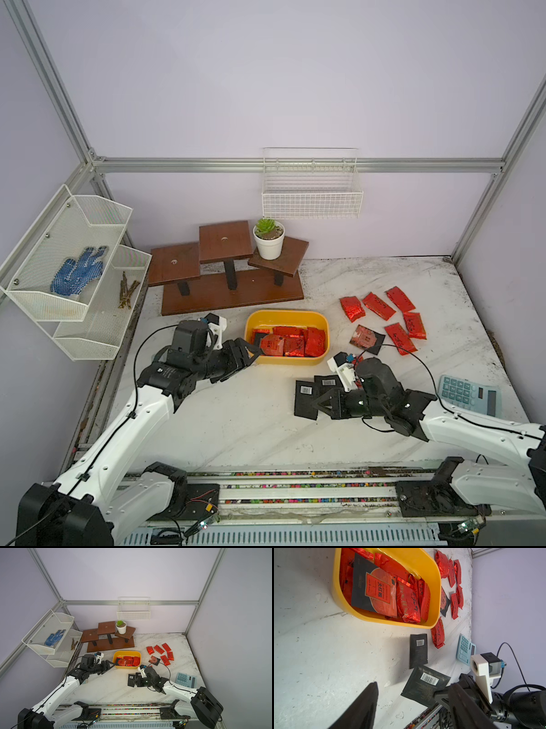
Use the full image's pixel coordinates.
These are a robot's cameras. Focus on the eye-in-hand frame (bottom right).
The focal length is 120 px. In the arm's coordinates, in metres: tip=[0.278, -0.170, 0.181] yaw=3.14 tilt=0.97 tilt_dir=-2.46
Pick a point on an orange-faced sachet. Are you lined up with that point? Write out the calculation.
Orange-faced sachet: pixel (375, 592)
Where the gripper would land if lowered vertically: (344, 659)
Gap right in the image ≈ 0.024 m
Gap up in the image ≈ 0.105 m
Image right, in the arm's axes = (cos(yaw), sin(yaw)) = (cos(3.14), sin(3.14)) = (-1.000, 0.002)
Image up, in the arm's axes = (-sin(yaw), cos(yaw)) = (-0.002, -1.000)
Move = gap right * image right + gap up * image up = 0.024 * (-1.000, 0.002) + 0.105 * (-0.002, -1.000) = (-0.024, -0.105) m
Target = tip + move = (0.278, -0.170) + (-0.024, -0.105) = (0.254, -0.275) m
Distance to move = sqrt((-0.024)^2 + (-0.105)^2) = 0.108 m
Lined up (within 0.02 m)? 0.108 >= 0.02, so no
